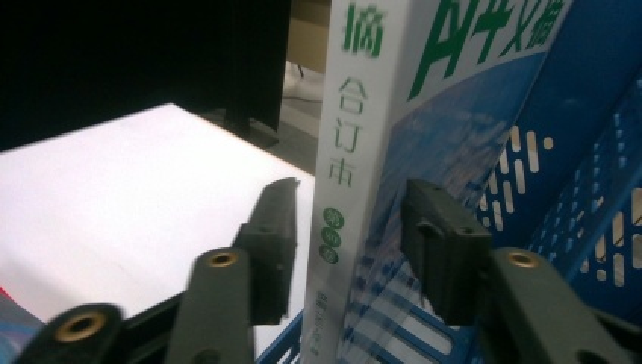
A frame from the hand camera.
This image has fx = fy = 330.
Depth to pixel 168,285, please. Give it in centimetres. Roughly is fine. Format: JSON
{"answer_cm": 25}

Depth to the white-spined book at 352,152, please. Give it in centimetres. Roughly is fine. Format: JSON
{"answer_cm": 8}

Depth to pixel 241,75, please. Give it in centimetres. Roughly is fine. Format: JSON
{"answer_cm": 135}

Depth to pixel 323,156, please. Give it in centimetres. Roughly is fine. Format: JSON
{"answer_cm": 8}

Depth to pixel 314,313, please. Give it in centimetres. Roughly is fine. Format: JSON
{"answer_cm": 10}

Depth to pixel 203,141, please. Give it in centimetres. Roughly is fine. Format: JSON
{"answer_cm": 42}

